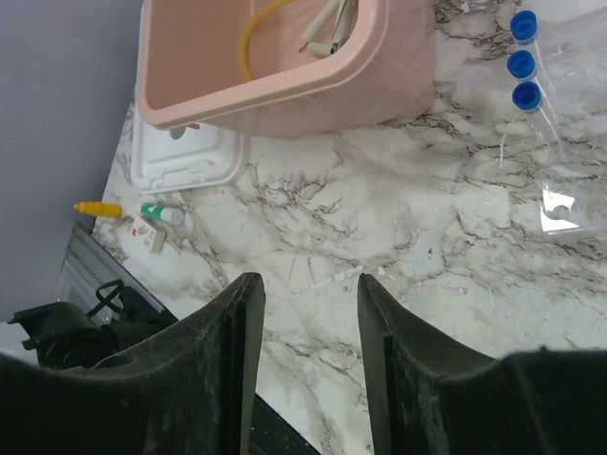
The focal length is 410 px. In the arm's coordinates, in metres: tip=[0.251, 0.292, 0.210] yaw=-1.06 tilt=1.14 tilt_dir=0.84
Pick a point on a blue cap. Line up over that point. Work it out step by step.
Blue cap: pixel (521, 65)
Where the gripper would land: (469, 288)
Gap right in the picture ≈ 0.061 m
Gap up in the picture ≈ 0.116 m
Picture right, in the arm's axes = (cos(yaw), sin(yaw)) = (cos(-1.06), sin(-1.06)) = (0.489, -0.872)
Picture up, in the arm's axes = (-sin(yaw), cos(yaw)) = (0.872, 0.489)
Move = gap right × picture right + gap up × picture up = 0.061 × (0.489, -0.872) + 0.116 × (0.872, 0.489) = (0.131, 0.004) m
Goal = tip + move = (0.251, 0.292) + (0.131, 0.004) = (0.382, 0.296) m
Length of the move = √(0.131² + 0.004²) = 0.131 m
Lined up before moving (within 0.02 m)? 0.131 ≥ 0.02, so no
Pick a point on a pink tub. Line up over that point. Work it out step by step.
Pink tub: pixel (367, 90)
Where the gripper would land: (469, 288)
Gap right in the picture ≈ -0.026 m
Gap up in the picture ≈ 0.123 m
Picture right, in the arm's axes = (cos(yaw), sin(yaw)) = (cos(-1.06), sin(-1.06)) = (0.489, -0.872)
Picture up, in the arm's axes = (-sin(yaw), cos(yaw)) = (0.872, 0.489)
Move = gap right × picture right + gap up × picture up = -0.026 × (0.489, -0.872) + 0.123 × (0.872, 0.489) = (0.095, 0.083) m
Goal = tip + move = (0.251, 0.292) + (0.095, 0.083) = (0.346, 0.375) m
Length of the move = √(0.095² + 0.083²) = 0.126 m
Lined up before moving (within 0.02 m)? 0.126 ≥ 0.02, so no
